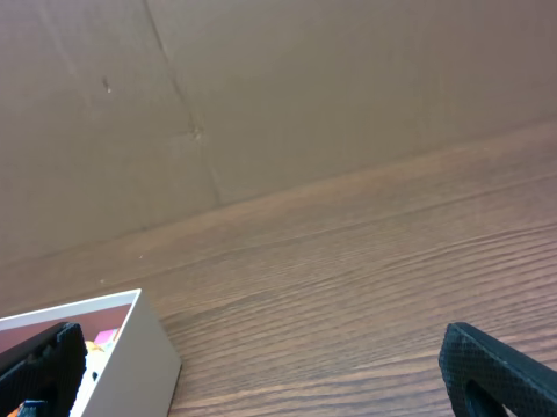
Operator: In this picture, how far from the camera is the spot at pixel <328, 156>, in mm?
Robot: 617 millimeters
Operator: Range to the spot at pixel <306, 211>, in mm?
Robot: 545 millimeters
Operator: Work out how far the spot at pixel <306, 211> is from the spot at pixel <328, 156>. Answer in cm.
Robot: 12 centimeters
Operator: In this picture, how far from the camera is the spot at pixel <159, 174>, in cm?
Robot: 61 centimeters
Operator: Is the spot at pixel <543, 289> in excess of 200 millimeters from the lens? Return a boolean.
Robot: true
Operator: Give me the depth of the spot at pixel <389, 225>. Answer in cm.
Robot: 46 centimeters
